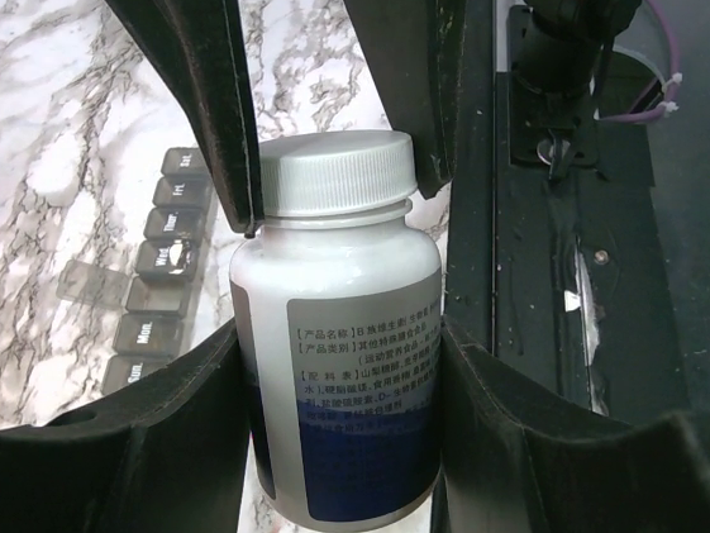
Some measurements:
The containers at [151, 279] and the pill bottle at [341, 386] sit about 28 centimeters from each other.
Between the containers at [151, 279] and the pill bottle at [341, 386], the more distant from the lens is the containers.
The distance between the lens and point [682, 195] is 38 centimeters.
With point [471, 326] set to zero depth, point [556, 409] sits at -27 centimeters.
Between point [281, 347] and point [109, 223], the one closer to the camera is point [281, 347].
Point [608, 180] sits 39 centimeters from the camera.
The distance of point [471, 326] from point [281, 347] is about 26 centimeters.
